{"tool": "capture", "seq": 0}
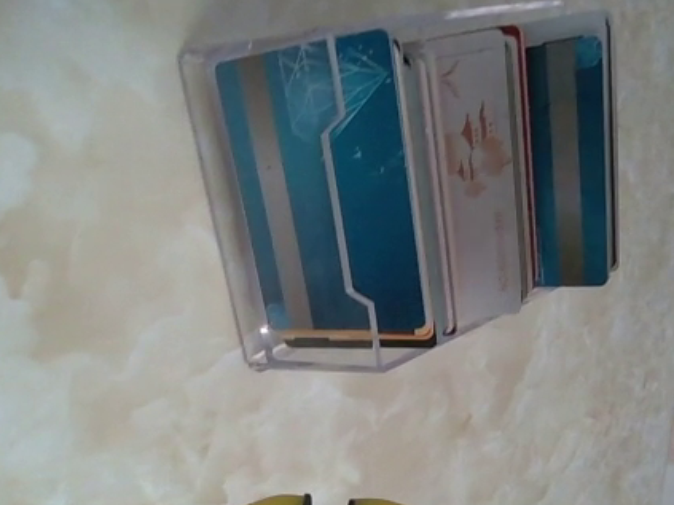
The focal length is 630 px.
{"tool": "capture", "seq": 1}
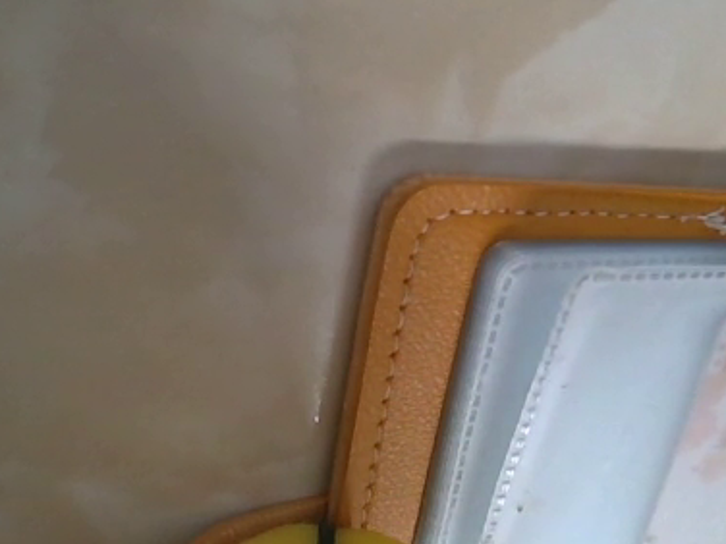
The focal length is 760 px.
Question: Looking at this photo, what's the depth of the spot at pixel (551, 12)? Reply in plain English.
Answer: The estimated depth of the spot at pixel (551, 12) from the camera is 3.2 inches.

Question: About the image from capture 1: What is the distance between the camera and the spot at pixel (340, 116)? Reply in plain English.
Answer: The spot at pixel (340, 116) has a depth from the camera of 2.9 inches.

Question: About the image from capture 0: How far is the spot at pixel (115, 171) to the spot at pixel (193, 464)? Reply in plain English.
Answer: Measured point to point, the spot at pixel (115, 171) and the spot at pixel (193, 464) are 3.8 inches apart.

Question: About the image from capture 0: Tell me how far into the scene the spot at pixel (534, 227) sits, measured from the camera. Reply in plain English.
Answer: Looking through the camera, the spot at pixel (534, 227) is about 8.6 inches away.

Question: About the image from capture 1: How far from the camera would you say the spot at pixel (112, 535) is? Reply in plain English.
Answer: From where the picture was taken, the spot at pixel (112, 535) is about 3.2 inches away.

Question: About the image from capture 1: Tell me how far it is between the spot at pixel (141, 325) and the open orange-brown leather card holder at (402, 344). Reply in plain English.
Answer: A straight line from the spot at pixel (141, 325) to the open orange-brown leather card holder at (402, 344) would be 1.1 inches long.

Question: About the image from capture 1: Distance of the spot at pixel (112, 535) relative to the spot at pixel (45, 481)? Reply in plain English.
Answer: In the real scene, the spot at pixel (45, 481) and the spot at pixel (112, 535) are separated by 0.4 inches, point to point.

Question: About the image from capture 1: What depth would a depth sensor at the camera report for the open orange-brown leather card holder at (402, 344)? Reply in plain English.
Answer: Relative to the camera, the open orange-brown leather card holder at (402, 344) sits at a depth of 3.3 inches.

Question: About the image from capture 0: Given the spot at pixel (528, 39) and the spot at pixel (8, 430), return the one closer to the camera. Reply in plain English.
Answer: Looking at the spot at pixel (528, 39) and the spot at pixel (8, 430), what sits nearer the lens is the spot at pixel (8, 430).

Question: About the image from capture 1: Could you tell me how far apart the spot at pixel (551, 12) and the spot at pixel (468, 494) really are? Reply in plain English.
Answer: The spot at pixel (468, 494) lies at a distance from the spot at pixel (551, 12) of about 2.2 inches.

